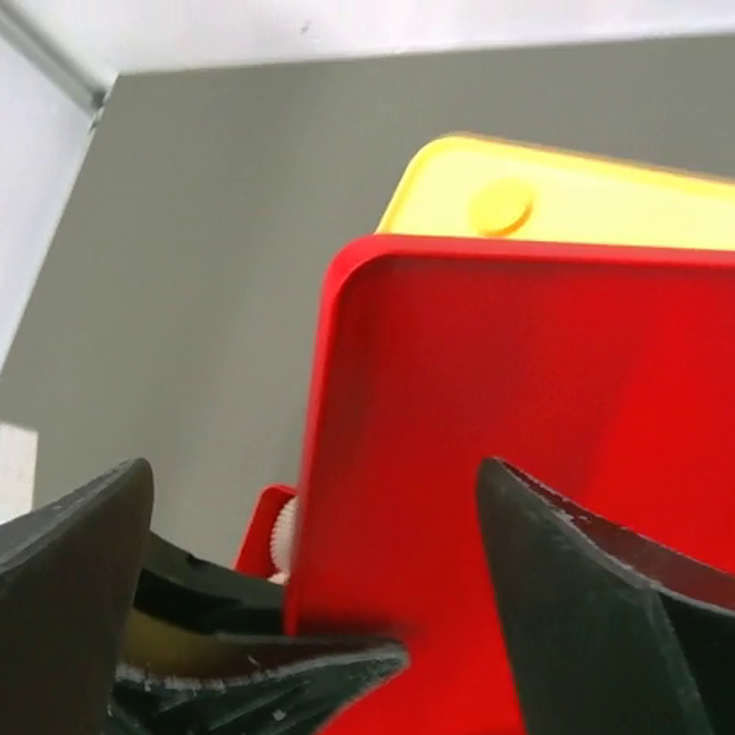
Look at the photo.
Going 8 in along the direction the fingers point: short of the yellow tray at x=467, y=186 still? Yes
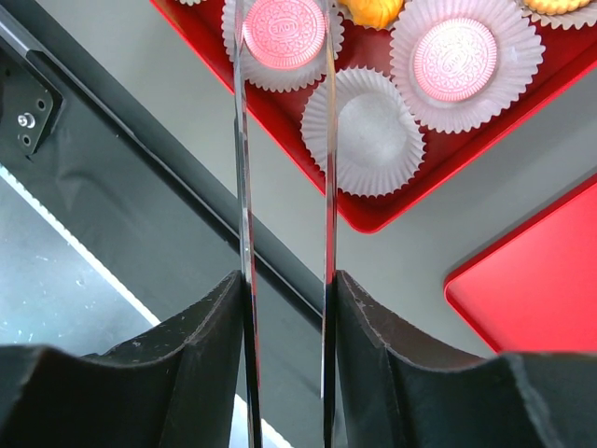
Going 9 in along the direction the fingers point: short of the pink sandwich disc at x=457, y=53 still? No
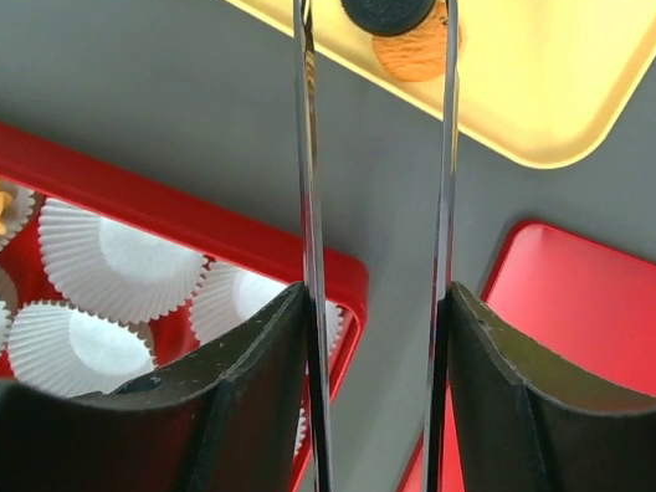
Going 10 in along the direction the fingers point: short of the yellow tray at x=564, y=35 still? No
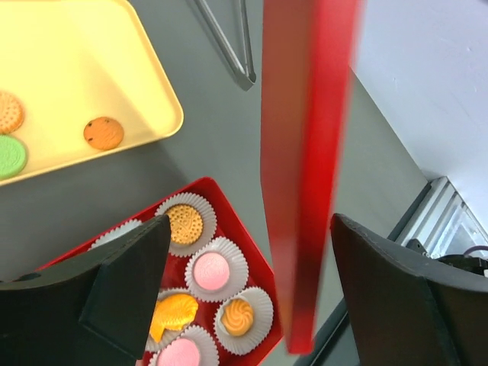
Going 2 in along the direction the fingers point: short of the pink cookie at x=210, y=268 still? Yes
